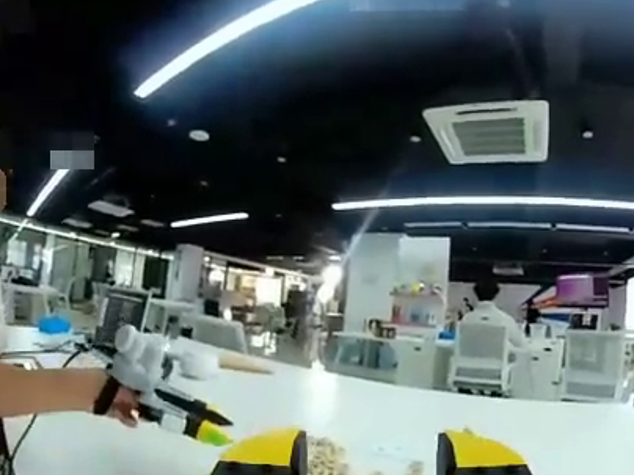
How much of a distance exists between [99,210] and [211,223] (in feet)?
7.631

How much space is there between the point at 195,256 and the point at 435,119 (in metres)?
4.261

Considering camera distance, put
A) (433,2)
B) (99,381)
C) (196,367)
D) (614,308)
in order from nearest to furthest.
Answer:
(99,381), (196,367), (433,2), (614,308)

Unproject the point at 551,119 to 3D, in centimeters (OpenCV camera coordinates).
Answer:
(209.2, -119.7, 235.7)

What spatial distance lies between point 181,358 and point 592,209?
5.387 meters

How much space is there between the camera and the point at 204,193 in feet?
15.630

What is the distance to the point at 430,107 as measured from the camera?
7.860 ft

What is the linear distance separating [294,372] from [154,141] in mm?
3428

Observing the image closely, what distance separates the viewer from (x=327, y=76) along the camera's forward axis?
255.9 centimetres

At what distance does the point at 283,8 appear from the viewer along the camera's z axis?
158.0 centimetres

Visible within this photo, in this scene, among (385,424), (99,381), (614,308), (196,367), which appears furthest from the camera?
(614,308)

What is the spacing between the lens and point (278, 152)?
12.272 feet

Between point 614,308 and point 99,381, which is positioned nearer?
point 99,381

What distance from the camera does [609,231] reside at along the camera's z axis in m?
4.043

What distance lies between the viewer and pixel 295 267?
16.337 feet

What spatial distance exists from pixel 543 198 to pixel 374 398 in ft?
13.154

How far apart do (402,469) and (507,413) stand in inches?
20.01

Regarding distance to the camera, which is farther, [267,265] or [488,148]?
[267,265]

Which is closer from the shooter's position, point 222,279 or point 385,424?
point 385,424

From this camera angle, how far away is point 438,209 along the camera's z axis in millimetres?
4629

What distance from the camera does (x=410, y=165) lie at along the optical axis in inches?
144.46

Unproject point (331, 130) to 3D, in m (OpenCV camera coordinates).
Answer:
(0.126, -1.102, 3.274)

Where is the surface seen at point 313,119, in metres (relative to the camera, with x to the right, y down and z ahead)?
(-0.068, -1.171, 3.138)
